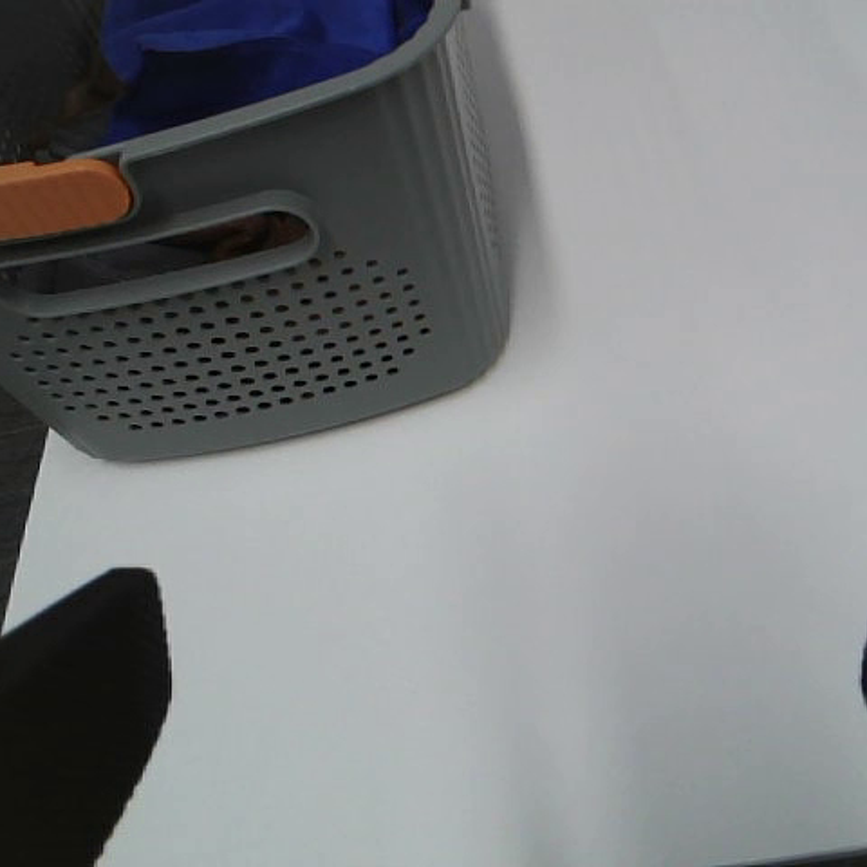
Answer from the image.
How far do I shift left or right to line up with the basket located at (248,344), in inches? Digits only. Count left as positive. -> 4.3
How far does the towel located at (266,46) sit to either side of the jaws, in inches? Digits only. Count left as positive. -> 5.1
The basket located at (248,344) — depth, in inches? Digits only. -> 14.7
For this image, determine the depth of the towel located at (266,46). Answer in inches. Digits only. -> 19.0
What is the vertical displacement of the towel located at (266,46) from the gripper axis in the end effector's frame, in inches? Digits only. Use signs: + is down. -> -3.0
